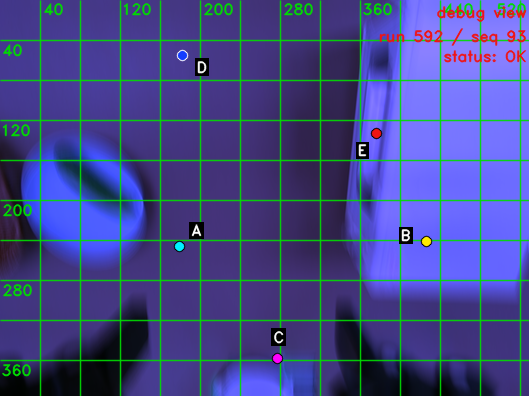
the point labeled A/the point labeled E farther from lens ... the point labeled A
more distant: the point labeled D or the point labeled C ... the point labeled C
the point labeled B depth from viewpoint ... 41.3 cm
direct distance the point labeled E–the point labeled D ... 35.5 cm
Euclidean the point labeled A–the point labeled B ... 45.1 cm
